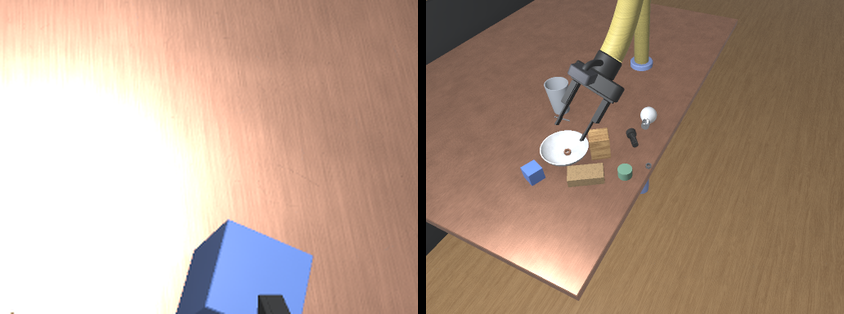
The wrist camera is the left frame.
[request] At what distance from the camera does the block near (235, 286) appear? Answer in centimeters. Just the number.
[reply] 30.5
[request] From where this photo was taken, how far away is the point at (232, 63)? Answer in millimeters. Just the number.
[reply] 418
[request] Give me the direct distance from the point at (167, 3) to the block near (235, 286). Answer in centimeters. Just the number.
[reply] 18.7
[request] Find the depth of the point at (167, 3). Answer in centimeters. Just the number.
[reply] 42.0
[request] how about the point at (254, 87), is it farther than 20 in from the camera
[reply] No
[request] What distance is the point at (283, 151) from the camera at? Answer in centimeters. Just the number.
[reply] 40.4
